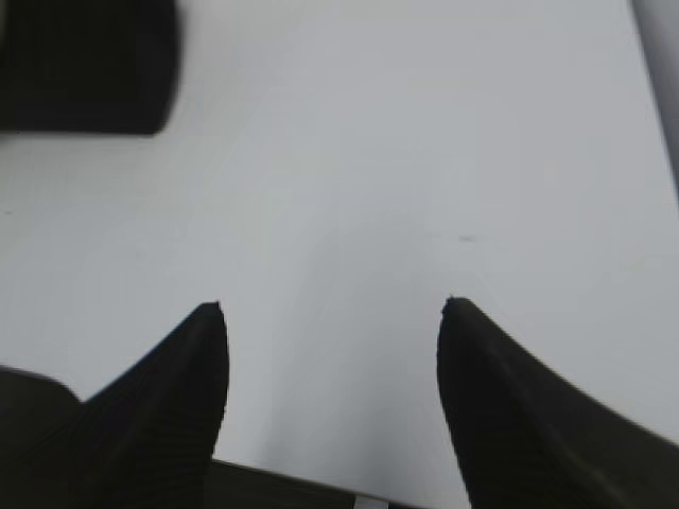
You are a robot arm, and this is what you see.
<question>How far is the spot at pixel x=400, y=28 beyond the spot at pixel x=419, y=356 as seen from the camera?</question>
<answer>148 mm</answer>
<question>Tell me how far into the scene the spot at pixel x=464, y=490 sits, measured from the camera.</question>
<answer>308 mm</answer>
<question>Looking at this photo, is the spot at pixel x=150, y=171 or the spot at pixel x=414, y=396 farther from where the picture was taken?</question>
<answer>The spot at pixel x=150, y=171</answer>
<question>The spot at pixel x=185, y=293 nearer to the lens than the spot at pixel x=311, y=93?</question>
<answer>Yes</answer>
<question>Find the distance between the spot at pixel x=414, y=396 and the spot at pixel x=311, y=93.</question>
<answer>259 mm</answer>
